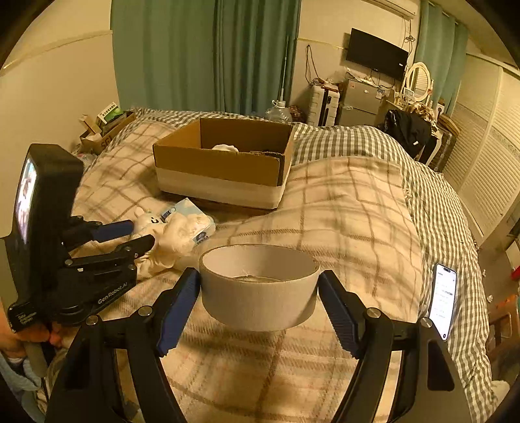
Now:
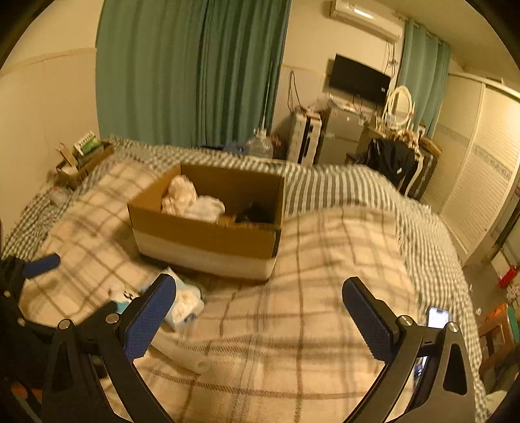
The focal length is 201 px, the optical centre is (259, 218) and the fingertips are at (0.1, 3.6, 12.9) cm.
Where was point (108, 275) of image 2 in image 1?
[131, 206]
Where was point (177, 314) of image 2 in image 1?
[191, 231]
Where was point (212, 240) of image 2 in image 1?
[224, 170]
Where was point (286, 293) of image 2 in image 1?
[289, 214]
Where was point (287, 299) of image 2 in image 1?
[289, 218]
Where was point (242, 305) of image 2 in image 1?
[249, 226]
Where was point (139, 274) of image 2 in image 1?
[160, 205]
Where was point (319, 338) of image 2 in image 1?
[316, 246]
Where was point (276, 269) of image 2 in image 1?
[284, 202]
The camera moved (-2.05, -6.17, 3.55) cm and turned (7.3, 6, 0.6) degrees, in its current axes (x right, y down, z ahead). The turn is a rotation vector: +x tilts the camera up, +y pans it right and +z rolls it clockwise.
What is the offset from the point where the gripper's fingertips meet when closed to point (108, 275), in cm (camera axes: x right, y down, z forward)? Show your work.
Same point in image 1: (131, 206)
Lens distortion: too large to triangulate
Estimated depth ≈ 20.7 cm
Right of the camera ≈ -20.5 cm
Down from the camera ≈ 7.8 cm
From the fingertips = (right, down, depth) − fingertips = (-20.5, 7.8, 20.7) − (0.1, 3.6, 12.9) = (-20.6, 4.2, 7.8) cm
If I closed now, would that point be between the fingertips? no
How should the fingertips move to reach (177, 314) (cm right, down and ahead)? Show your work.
Same point in image 1: (191, 231)
Lens distortion: too large to triangulate
Estimated depth ≈ 20.1 cm
Right of the camera ≈ -9.5 cm
Down from the camera ≈ 11.2 cm
From the fingertips = (right, down, depth) − fingertips = (-9.5, 11.2, 20.1) − (0.1, 3.6, 12.9) = (-9.6, 7.6, 7.2) cm
If I closed now, would that point be between the fingertips? no
